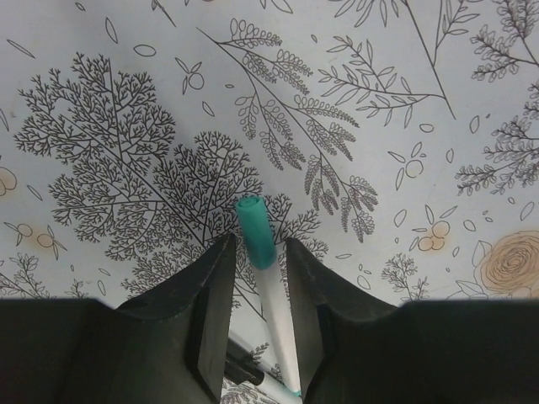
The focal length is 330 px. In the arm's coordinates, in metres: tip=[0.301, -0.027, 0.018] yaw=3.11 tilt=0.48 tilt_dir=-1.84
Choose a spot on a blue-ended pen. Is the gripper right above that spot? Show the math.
Blue-ended pen: at (251, 210)
Where the gripper would land: (259, 244)
Offset right in the picture: about -0.005 m
Offset up in the picture: about 0.019 m
Picture right, in the arm's axes = (cos(yaw), sin(yaw)) = (cos(3.11), sin(3.11)) = (-1.000, 0.032)
Picture up, in the arm's axes = (-sin(yaw), cos(yaw)) = (-0.032, -1.000)
Move = offset right * picture right + offset up * picture up = -0.005 * (-1.000, 0.032) + 0.019 * (-0.032, -1.000) = (0.004, -0.019) m
Goal = tip + move = (0.301, -0.027) + (0.004, -0.019) = (0.305, -0.046) m
Distance to move = sqrt(0.004^2 + (-0.019)^2) = 0.019 m
Lined up (within 0.02 m)? 0.019 < 0.02, so yes
